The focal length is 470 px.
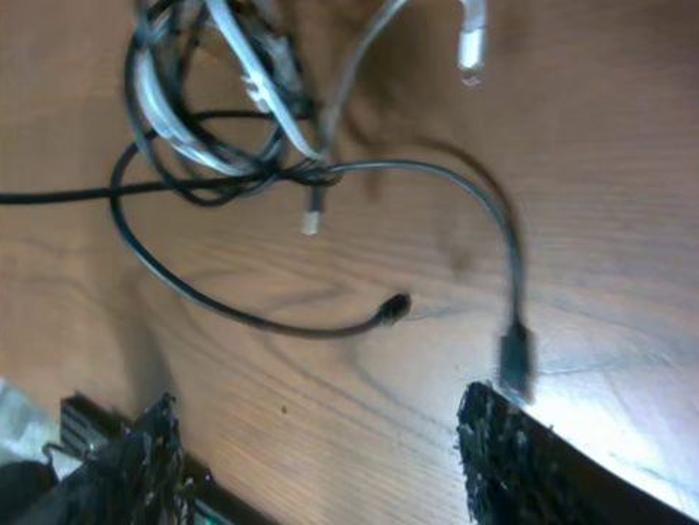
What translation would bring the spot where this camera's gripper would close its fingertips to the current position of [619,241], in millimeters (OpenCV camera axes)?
(134, -44, 136)

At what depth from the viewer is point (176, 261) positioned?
0.45 m

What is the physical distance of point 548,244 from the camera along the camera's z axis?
0.818ft

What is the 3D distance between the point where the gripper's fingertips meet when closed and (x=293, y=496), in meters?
0.31

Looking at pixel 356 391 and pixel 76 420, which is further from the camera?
pixel 76 420

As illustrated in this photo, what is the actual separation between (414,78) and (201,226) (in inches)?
9.20

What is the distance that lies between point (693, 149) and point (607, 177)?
0.03m

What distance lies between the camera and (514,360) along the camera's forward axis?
0.26 metres

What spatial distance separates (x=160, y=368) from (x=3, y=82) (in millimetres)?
635

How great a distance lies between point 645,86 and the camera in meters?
0.22

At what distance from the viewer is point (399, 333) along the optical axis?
0.996 feet

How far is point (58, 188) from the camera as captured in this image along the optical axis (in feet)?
2.02

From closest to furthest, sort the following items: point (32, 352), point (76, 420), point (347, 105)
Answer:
point (347, 105)
point (76, 420)
point (32, 352)

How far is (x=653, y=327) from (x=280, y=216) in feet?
0.80

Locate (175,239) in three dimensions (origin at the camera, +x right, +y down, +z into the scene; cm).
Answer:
(-17.1, -2.2, 45.1)

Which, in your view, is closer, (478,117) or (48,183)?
(478,117)

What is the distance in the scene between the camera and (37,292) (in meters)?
0.68

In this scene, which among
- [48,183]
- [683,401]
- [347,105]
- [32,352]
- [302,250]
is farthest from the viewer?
[32,352]

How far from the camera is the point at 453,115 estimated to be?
27.7 centimetres

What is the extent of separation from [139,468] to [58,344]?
68.5 centimetres

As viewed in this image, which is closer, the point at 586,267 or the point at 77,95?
the point at 586,267

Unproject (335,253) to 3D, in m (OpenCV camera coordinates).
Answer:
(-0.010, -0.007, 0.332)

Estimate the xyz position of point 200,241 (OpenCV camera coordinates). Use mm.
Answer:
(-138, -20, 426)

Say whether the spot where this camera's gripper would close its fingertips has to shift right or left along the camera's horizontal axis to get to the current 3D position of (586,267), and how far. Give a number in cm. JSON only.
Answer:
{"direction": "right", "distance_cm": 12.3}

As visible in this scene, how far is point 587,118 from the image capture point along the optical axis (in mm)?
237

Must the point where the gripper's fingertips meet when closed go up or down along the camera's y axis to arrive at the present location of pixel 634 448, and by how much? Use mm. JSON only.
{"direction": "down", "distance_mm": 52}

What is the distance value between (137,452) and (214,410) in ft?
1.24
